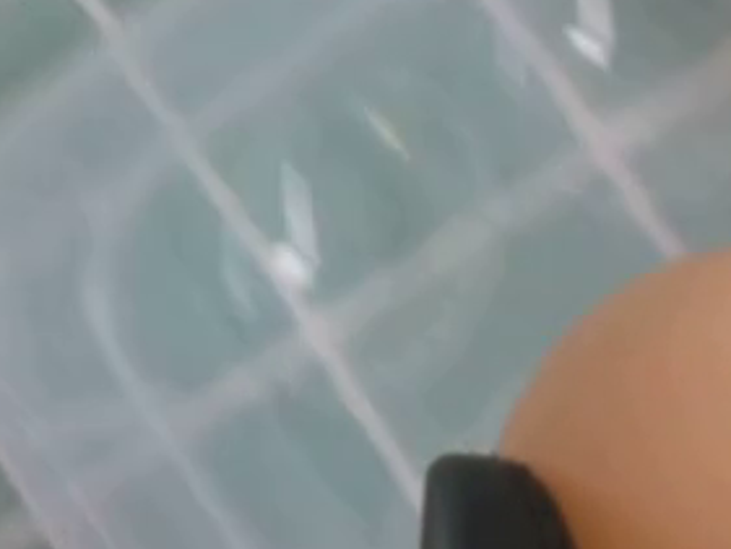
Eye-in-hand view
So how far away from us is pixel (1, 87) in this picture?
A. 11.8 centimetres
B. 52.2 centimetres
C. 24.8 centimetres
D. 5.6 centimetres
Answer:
C
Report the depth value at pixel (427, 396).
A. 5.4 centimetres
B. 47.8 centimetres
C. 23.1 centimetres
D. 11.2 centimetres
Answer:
C
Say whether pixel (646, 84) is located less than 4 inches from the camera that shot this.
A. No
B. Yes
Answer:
A
